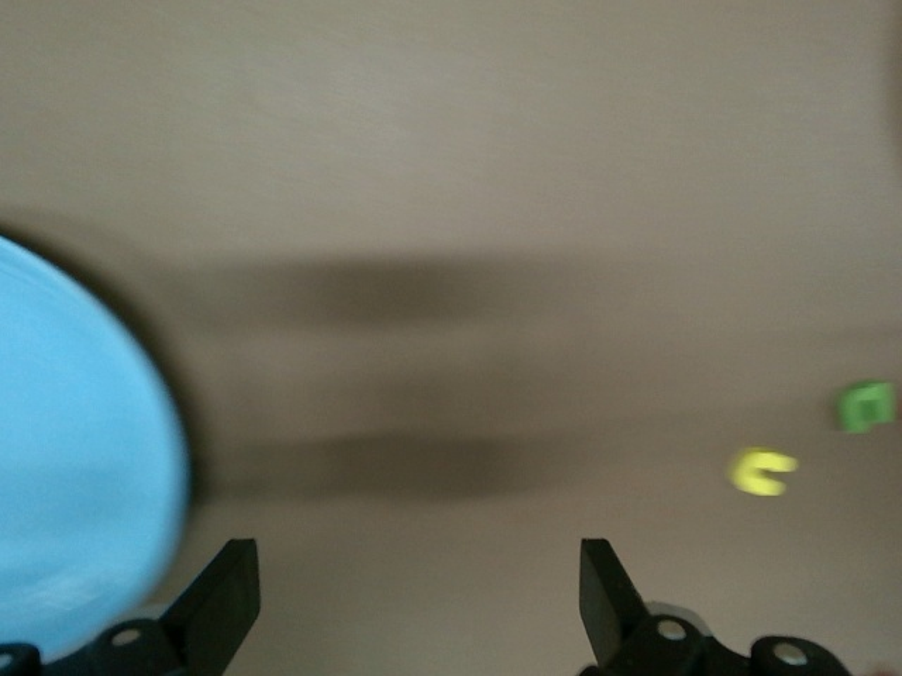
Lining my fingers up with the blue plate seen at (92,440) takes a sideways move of 5.7 inches to the left.
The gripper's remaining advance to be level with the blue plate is 2.6 inches.
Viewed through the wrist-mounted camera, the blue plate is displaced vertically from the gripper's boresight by 0.6 inches up.
